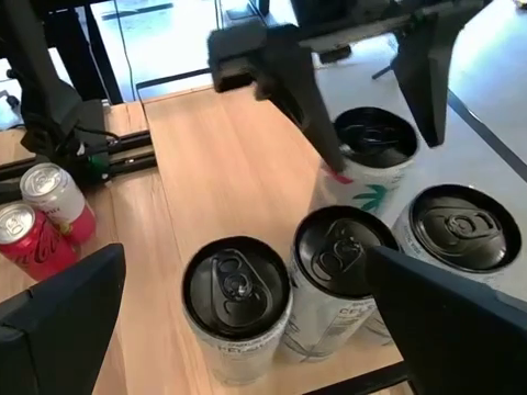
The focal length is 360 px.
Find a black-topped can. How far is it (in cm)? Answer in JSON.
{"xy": [237, 297], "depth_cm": 17.2}
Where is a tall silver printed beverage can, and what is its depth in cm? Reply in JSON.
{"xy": [339, 230], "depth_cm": 19.0}
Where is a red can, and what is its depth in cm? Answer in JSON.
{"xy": [30, 241], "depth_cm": 42.0}
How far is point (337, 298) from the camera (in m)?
0.17
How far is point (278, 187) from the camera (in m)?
0.40
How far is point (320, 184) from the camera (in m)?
0.26
